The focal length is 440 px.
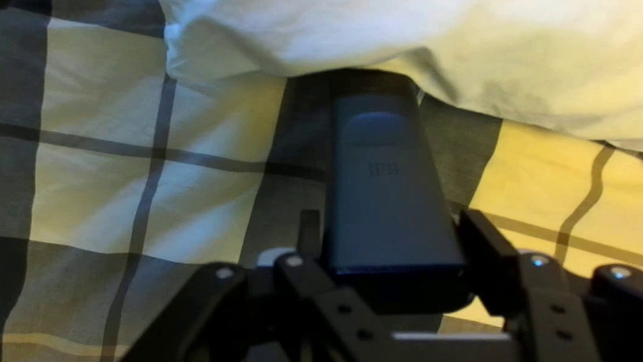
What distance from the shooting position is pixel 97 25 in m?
0.284

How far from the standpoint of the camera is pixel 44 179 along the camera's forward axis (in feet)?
1.005

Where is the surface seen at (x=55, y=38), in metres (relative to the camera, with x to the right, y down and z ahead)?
(-0.172, -0.092, 0.285)

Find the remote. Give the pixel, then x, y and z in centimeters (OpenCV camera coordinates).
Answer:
(390, 195), at (2.5, 0.5, 16.2)

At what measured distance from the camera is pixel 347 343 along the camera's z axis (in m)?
0.084

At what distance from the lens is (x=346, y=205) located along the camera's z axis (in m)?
0.159

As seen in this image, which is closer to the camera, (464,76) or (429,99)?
(464,76)

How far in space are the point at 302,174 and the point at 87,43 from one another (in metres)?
0.166

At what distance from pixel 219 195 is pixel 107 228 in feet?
0.280

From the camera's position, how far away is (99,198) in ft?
1.025

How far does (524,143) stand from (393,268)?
22.9 centimetres

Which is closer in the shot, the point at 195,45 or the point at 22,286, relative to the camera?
the point at 195,45

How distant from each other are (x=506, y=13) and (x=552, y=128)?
0.337ft

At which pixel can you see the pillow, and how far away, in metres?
[398, 13], 0.226 metres

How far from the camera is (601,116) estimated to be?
10.75 inches

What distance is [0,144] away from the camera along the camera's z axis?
29.9 cm

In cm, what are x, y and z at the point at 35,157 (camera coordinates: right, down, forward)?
(-19.9, -1.6, 30.3)

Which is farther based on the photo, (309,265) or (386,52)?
(386,52)

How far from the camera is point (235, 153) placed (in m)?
0.312
